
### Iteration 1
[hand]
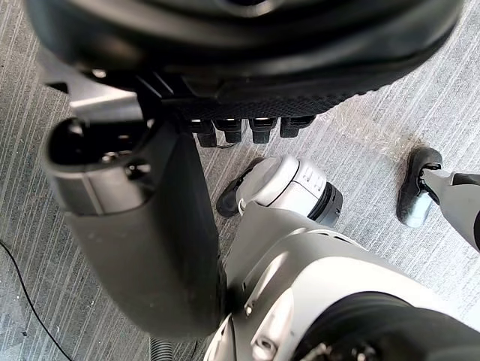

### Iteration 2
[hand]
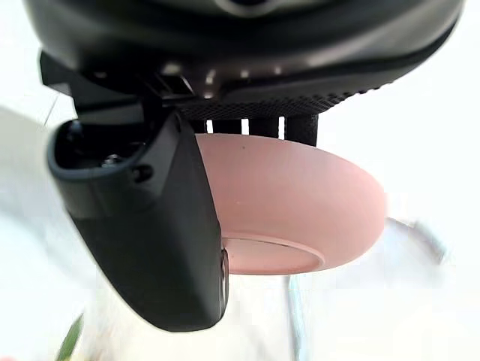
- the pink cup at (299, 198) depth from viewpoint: 9.4 cm
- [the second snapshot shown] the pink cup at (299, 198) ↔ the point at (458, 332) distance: 34.1 cm
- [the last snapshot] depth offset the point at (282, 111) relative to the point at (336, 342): -25.8 cm
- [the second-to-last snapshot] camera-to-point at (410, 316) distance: 7.4 cm
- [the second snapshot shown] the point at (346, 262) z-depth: 12.3 cm
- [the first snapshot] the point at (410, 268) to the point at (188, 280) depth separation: 53.1 cm
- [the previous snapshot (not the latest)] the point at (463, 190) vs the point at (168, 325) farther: the point at (463, 190)
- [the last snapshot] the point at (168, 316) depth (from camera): 6.6 cm
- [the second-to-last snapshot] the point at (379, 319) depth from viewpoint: 7.5 cm
